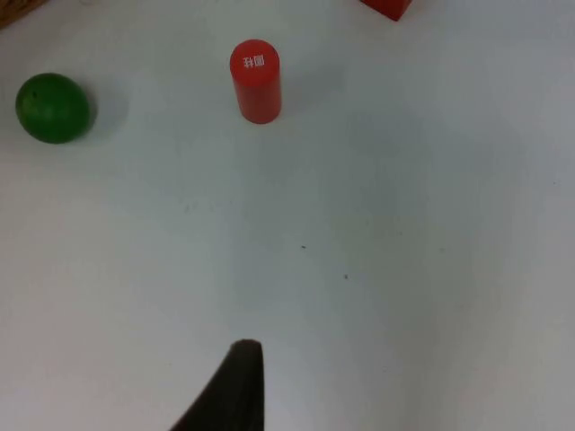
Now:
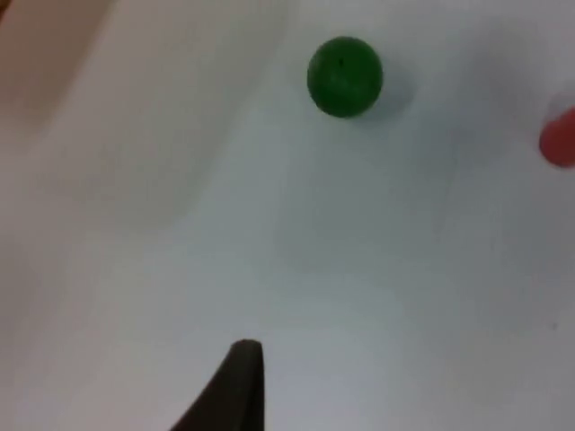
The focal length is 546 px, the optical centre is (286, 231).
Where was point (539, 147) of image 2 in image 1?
[242, 114]
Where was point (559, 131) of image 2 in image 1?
[237, 92]
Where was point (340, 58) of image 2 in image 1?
[34, 91]
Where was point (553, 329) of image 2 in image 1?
[302, 251]
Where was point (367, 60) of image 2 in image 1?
[60, 86]
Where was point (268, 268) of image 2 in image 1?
[44, 295]
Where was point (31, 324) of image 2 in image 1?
out of view
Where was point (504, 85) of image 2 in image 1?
[197, 75]
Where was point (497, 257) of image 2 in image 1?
[238, 211]
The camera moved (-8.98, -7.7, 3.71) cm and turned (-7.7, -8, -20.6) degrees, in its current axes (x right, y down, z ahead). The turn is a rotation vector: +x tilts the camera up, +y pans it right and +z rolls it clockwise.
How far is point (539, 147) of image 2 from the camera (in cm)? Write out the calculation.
In image 1: (242, 114)
Lens distortion: small
Corrected for the turn = (242, 114) rotated by (7.7, 8, 20.6) degrees = (376, 41)
Parallax in x = 376 - 539 = -163 px
Pixels from centre = 376 - 286 = 90 px
Depth = (focal length · move right - pixels from centre · move ahead) / parallax = (546 · (-8.98) - 90 · 3.71) / (-163) = (-4903.08 - 333.9) / (-163) = -5236.98 / (-163) = 32.1 cm
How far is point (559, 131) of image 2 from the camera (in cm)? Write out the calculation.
In image 1: (237, 92)
Lens distortion: small
Corrected for the turn = (237, 92) rotated by (7.7, 8, 20.6) degrees = (380, 16)
Parallax in x = 380 - 559 = -179 px
Pixels from centre = 380 - 286 = 94 px
Depth = (focal length · move right - pixels from centre · move ahead) / parallax = (546 · (-8.98) - 94 · 3.71) / (-179) = (-4903.08 - 348.74) / (-179) = -5251.82 / (-179) = 29.3 cm
